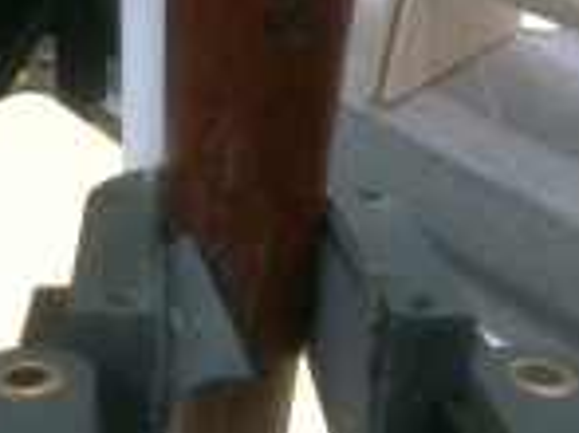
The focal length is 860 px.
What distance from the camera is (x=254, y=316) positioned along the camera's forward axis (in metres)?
0.10

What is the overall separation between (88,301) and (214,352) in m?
0.01

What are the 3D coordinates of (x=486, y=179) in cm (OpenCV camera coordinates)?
(41.5, -8.3, 194.4)

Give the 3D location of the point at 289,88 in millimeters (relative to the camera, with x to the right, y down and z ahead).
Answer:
(0, -12, 83)

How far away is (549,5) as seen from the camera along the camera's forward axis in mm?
1753

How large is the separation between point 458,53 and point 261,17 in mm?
2232

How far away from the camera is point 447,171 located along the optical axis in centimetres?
194.6

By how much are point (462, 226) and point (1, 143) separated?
4.191ft

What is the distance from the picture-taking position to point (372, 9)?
2.30m

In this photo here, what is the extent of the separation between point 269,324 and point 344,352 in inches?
0.49

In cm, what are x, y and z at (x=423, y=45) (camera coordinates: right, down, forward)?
(30.5, -40.5, 207.6)

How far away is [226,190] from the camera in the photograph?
0.288ft

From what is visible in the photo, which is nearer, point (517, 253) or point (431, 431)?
point (431, 431)

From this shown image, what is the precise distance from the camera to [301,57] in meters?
0.08

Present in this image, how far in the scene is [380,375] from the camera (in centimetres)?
7.9

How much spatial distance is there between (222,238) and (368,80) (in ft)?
6.72

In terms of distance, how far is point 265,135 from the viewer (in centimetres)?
8.5

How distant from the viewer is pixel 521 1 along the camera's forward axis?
178.7 centimetres
